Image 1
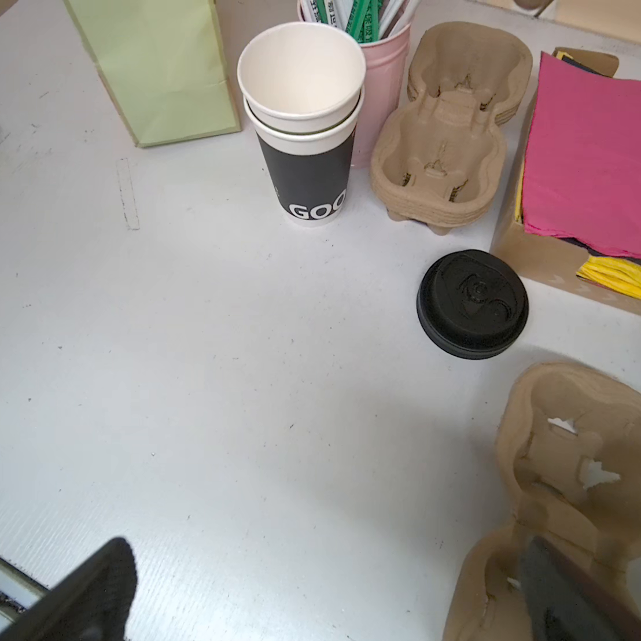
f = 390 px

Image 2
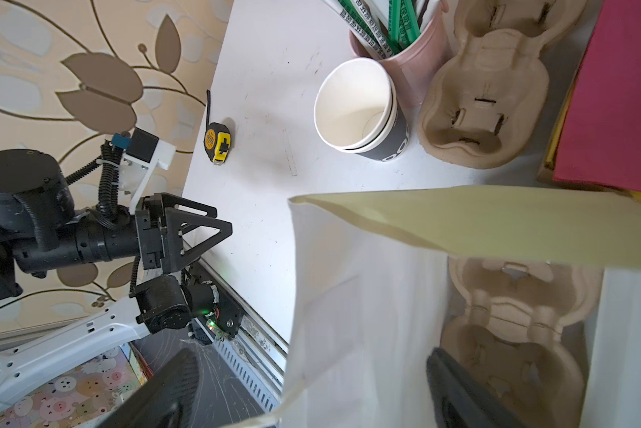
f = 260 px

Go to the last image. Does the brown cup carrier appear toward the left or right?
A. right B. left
A. right
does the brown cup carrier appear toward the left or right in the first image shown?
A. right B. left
A. right
